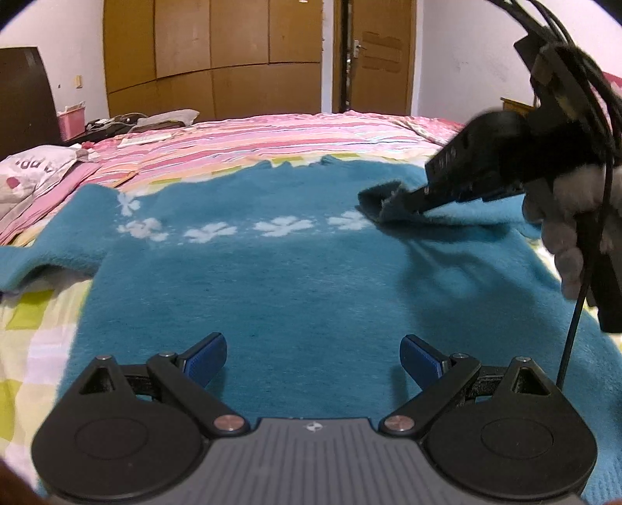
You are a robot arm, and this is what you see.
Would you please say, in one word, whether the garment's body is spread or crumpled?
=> Spread
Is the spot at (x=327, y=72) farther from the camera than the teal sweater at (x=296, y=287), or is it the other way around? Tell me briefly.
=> It would be the spot at (x=327, y=72).
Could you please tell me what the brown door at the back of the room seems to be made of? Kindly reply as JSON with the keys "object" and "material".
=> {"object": "door", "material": "wood"}
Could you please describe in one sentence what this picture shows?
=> A blue garment with white flower shapes lies on a bed with colourful bedding, while a black gripper at the right holds one of its sleeves and another black gripper is seen at the bottom of the view.
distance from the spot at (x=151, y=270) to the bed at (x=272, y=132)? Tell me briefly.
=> ~68cm
